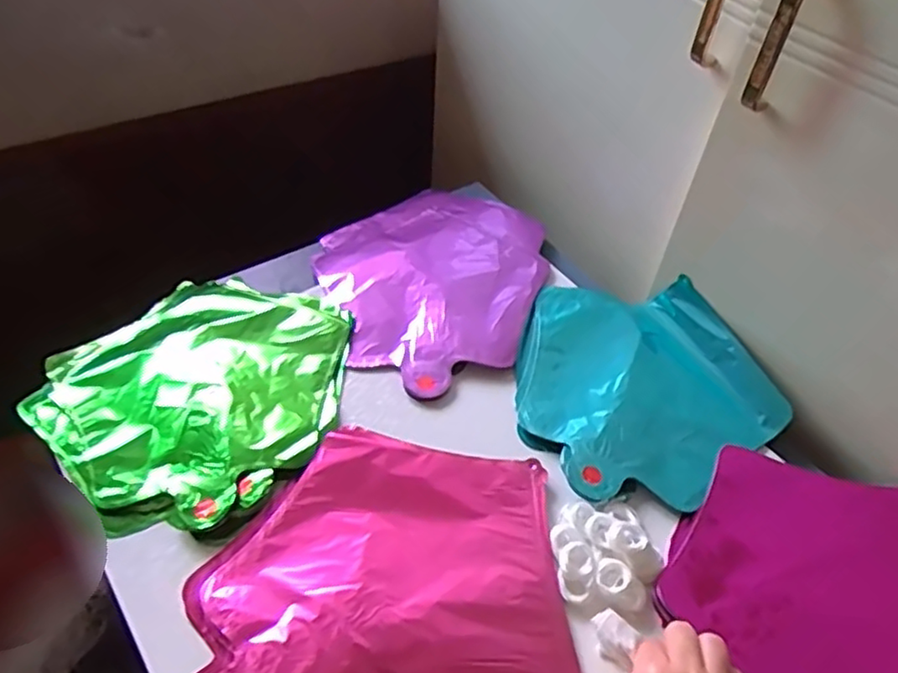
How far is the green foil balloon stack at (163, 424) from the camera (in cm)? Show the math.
Opposite edges: (16, 407), (339, 407)
True span ≈ 27.4 cm
Apparent span = 339 - 16 = 323 px
Focal length ≈ 660 px
Distance from the camera = focal length × true span / apparent span = 660 × 27.4 / 323 = 56.0 cm
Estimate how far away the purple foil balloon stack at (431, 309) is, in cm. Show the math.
Opposite edges: (312, 268), (550, 268)
True span ≈ 24.4 cm
Apparent span = 550 - 312 = 238 px
Distance from the camera = focal length × true span / apparent span = 660 × 24.4 / 238 = 67.7 cm
